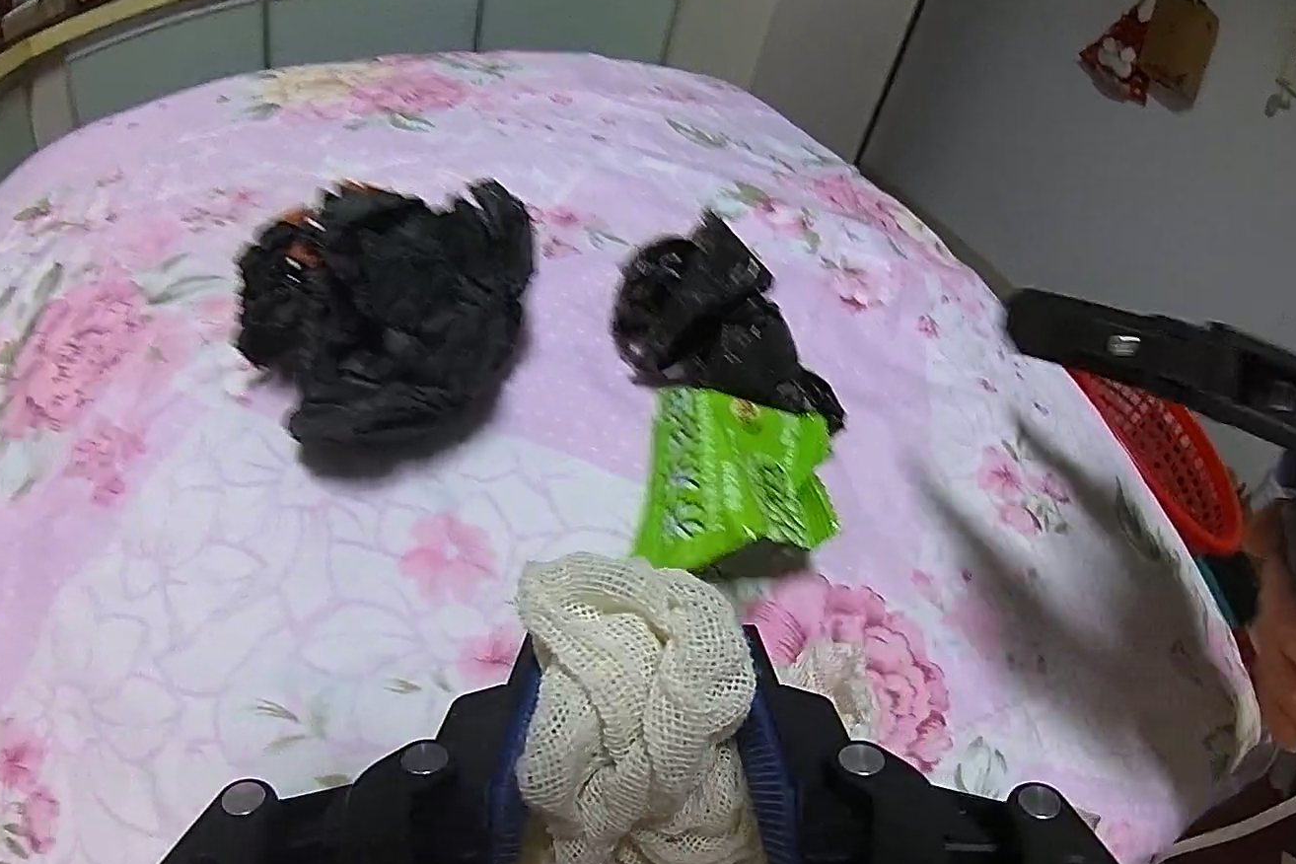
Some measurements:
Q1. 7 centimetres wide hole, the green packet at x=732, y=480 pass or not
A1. Yes

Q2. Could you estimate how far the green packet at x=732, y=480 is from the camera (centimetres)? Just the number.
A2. 14.6

